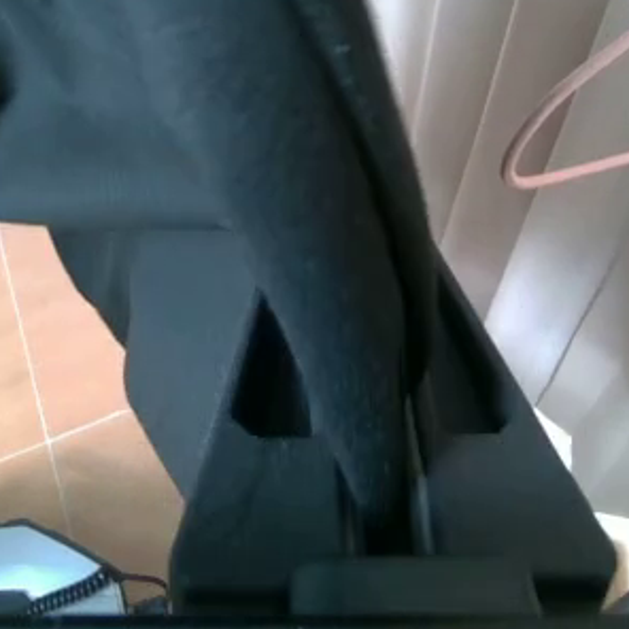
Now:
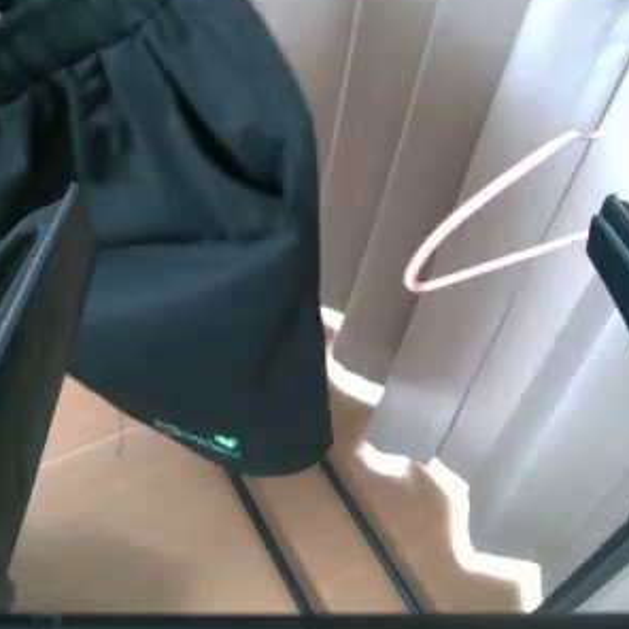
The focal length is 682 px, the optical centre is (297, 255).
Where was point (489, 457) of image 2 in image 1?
[597, 408]
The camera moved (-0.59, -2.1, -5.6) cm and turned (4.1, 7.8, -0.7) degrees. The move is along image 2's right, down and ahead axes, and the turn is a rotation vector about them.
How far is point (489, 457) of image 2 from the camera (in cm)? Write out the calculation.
Same point in image 1: (597, 408)
Lens distortion: small
Without the rotation = (597, 408) rotated by (-4.1, -7.8, 0.7) degrees = (494, 454)
Disparity in x = 494 − 489 = 5 px, too small to triangulate
Depth by eye ≈ 120.0 cm
